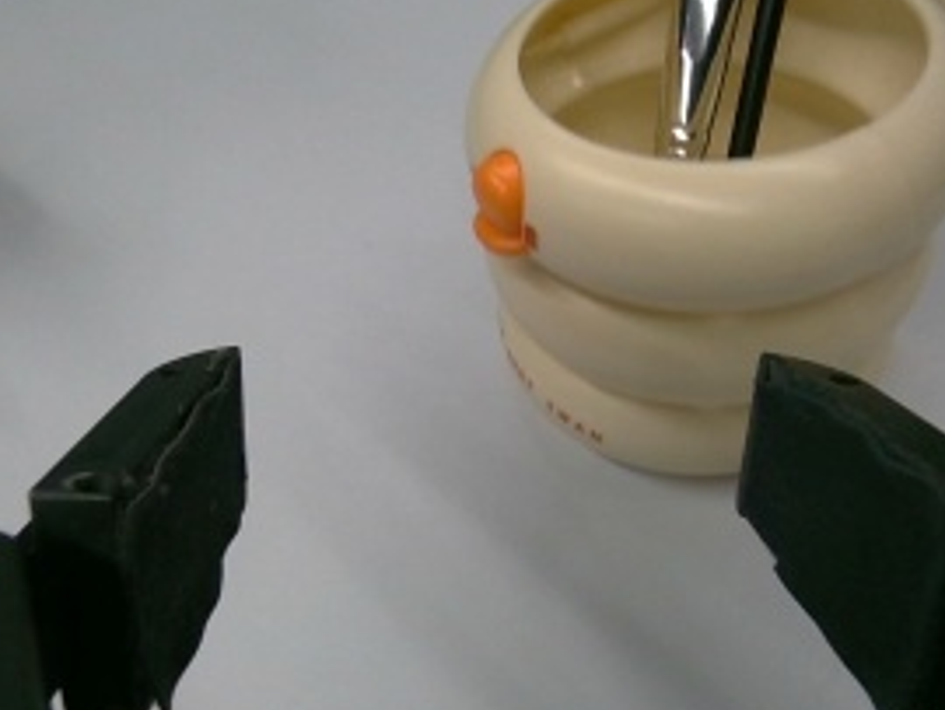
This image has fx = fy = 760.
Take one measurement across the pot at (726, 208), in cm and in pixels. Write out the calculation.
Physical size ≈ 10.3 cm
Edges: (473, 87), (918, 292)
Apparent size = sqrt((918 - 473)^2 + (292 - 87)^2) = 490 px
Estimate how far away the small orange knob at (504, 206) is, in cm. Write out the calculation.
Physical size ≈ 2.0 cm
Edges: (504, 152), (504, 253)
Apparent size = 253 - 152 = 101 px
Depth = focal length * physical size / apparent size = 760 * 2.0 / 101 = 15.0 cm
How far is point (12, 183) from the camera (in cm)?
35.9
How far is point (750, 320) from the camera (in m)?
0.149
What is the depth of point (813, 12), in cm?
17.7
